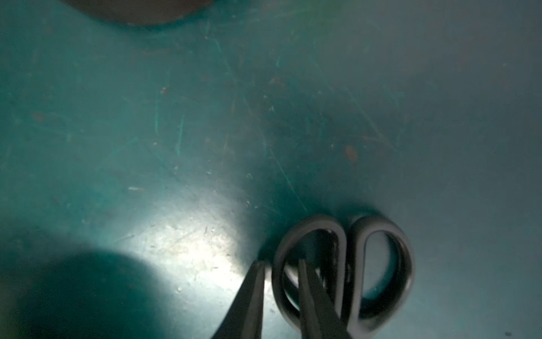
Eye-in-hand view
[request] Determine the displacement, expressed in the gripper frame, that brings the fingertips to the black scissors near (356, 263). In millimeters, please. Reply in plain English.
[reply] Reaching the black scissors near (356, 263) means the fingers travel 34 mm right, 12 mm up and 2 mm back.
